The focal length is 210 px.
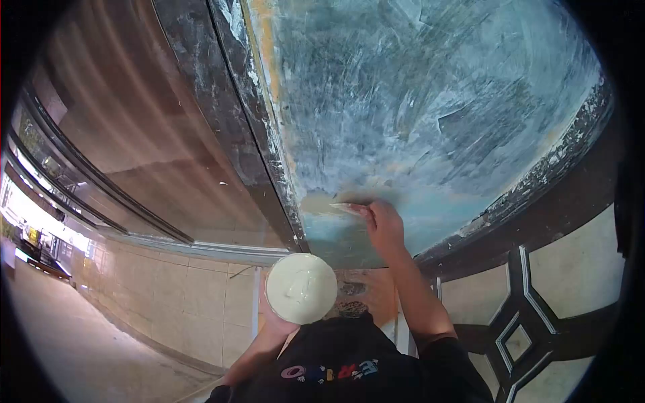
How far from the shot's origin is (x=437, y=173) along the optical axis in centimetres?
36.0

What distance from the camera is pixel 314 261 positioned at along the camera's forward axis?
43.0 cm

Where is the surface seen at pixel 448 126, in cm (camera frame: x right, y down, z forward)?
(20.1, -11.9, 24.8)

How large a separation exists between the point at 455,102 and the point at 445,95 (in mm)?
21

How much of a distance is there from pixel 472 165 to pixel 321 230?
48.2cm

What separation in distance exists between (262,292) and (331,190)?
26.3 centimetres

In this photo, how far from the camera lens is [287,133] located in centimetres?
29.6

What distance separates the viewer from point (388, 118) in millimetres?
257

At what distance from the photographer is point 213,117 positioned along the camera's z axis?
27.4 centimetres

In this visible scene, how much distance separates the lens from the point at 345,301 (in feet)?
4.243

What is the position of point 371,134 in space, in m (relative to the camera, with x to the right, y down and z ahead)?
(0.085, -0.106, 0.289)

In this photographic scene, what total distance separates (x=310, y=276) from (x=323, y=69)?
380mm

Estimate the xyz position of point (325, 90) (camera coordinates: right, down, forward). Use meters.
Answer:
(0.013, -0.140, 0.225)

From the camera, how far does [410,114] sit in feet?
0.795

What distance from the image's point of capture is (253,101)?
24.3cm

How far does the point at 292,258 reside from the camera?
17.17 inches

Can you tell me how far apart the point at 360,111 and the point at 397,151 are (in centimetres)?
10.7
